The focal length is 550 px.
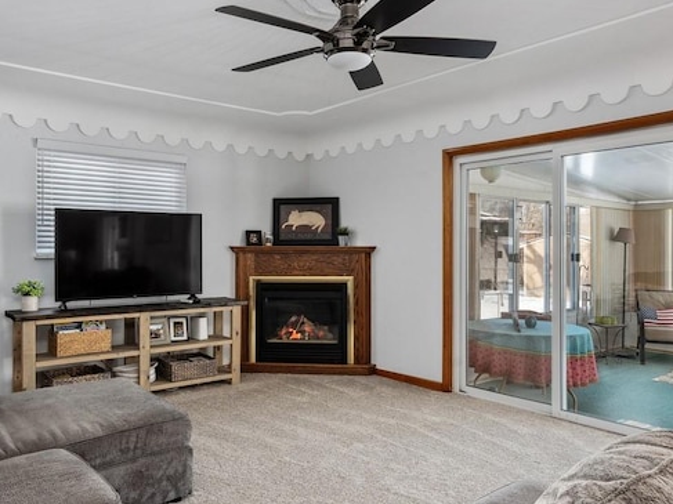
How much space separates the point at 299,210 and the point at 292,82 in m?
1.74

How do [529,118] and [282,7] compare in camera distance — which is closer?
[282,7]

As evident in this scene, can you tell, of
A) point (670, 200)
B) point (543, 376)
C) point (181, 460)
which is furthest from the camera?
point (543, 376)

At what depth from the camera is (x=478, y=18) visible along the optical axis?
287 cm

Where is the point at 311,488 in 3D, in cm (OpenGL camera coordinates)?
(-13, -117, -272)

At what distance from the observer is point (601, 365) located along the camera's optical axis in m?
3.86

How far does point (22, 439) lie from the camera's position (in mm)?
2086

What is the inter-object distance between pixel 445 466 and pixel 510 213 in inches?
82.2

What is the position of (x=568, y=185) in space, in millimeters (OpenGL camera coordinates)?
(1606, 462, -3941)

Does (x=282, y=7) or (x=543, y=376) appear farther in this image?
(x=543, y=376)

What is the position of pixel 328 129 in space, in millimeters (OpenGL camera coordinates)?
(-88, 1210, -5404)

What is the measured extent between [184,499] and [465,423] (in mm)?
1997

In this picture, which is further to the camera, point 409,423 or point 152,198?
point 152,198

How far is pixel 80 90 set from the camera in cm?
394

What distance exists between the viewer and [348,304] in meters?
5.19

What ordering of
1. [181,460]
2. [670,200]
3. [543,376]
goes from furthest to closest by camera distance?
[543,376] → [670,200] → [181,460]

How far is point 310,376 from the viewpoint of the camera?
5.02m

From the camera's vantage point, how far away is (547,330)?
13.5 feet

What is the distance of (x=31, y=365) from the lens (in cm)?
364

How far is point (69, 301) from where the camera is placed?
13.4ft

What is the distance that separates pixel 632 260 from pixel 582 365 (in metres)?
0.80

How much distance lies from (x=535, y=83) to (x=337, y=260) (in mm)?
2270

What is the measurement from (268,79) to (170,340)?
2.23 metres
